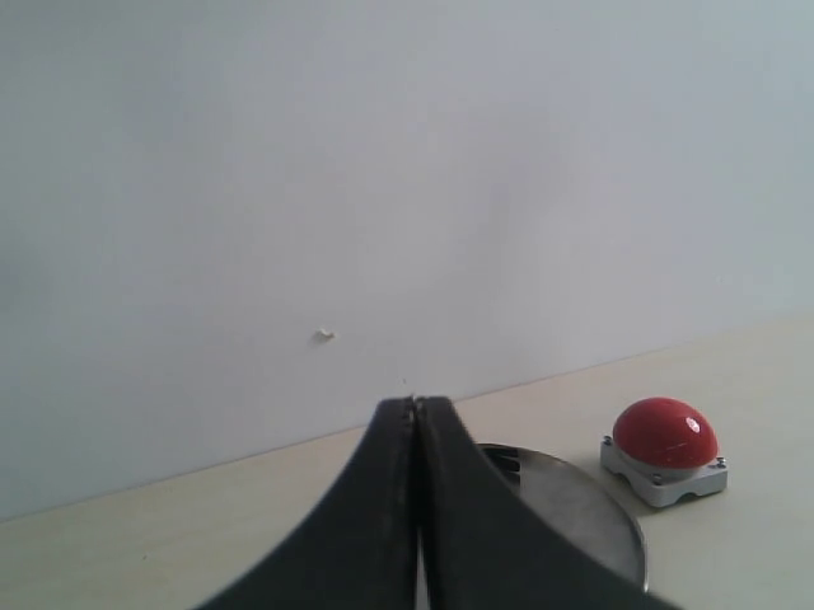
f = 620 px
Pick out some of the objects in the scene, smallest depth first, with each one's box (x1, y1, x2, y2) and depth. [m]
red push button: [613, 398, 719, 469], 0.561 m
gray round plate: [481, 445, 647, 590], 0.570 m

